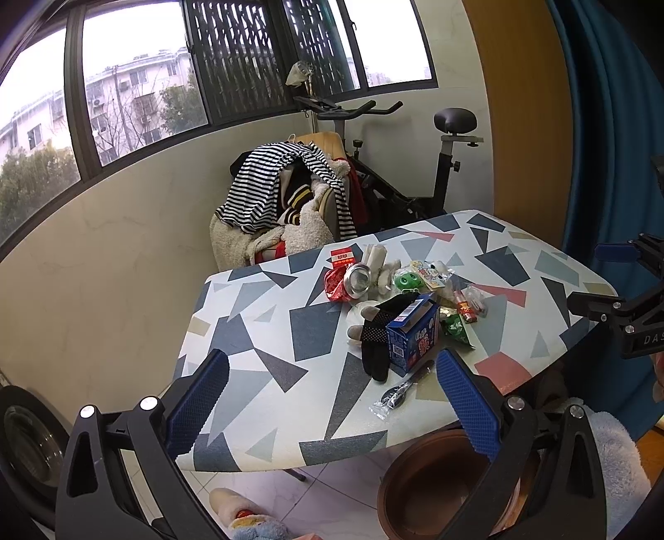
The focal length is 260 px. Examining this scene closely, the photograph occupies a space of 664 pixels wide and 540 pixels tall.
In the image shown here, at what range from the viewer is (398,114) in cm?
122.1

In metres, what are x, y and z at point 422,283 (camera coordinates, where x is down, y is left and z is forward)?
(0.012, -0.158, 0.417)

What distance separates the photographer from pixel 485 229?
647 mm

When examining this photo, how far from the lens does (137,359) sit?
2.936 feet

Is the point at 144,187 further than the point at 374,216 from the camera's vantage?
No

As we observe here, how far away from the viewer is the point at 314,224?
2.824ft

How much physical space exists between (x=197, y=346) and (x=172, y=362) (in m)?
0.798

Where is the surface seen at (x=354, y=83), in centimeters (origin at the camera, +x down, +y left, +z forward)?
(-134.7, -16.8, 141.5)

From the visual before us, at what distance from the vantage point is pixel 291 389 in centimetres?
37.5

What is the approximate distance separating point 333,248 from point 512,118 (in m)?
0.719

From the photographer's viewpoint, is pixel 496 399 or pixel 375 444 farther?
pixel 375 444

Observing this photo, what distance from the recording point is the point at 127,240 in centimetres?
80.8

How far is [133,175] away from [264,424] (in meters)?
1.064

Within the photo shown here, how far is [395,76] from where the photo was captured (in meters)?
1.189

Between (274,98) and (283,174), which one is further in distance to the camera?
(274,98)

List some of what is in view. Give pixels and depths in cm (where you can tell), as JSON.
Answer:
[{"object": "crushed red can", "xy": [351, 281], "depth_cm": 46.2}, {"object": "blue carton", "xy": [413, 335], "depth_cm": 31.8}, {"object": "washing machine", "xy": [24, 431]}, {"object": "wrapped spoon", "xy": [396, 393], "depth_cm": 32.4}, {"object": "brown bin", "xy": [444, 482], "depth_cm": 43.1}, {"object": "black glove", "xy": [374, 332], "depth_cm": 38.5}]

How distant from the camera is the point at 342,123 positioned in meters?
1.186

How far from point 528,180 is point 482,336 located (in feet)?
2.013
